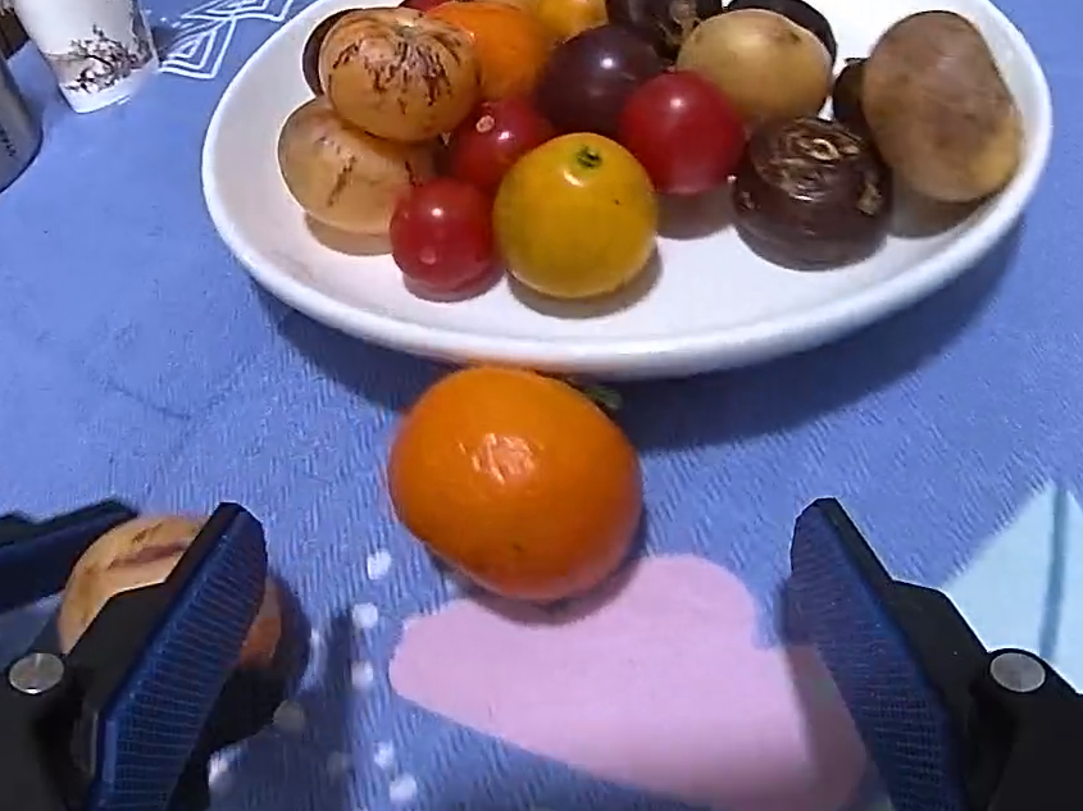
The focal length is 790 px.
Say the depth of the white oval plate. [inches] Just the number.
7.2
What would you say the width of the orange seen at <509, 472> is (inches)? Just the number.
1.8
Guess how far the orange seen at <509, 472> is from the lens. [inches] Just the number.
4.9
